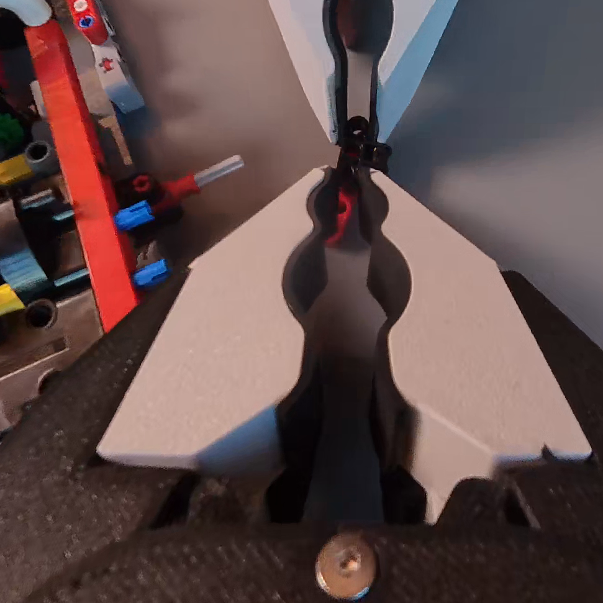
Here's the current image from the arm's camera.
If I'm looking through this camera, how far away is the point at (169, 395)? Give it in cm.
Approx. 8 cm.
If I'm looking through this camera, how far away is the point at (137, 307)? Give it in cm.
Approx. 9 cm.
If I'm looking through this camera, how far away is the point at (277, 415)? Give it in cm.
Approx. 7 cm.
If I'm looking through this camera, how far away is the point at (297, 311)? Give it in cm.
Approx. 10 cm.
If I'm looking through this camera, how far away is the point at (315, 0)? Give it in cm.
Approx. 12 cm.
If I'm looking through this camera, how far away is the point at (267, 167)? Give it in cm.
Approx. 17 cm.
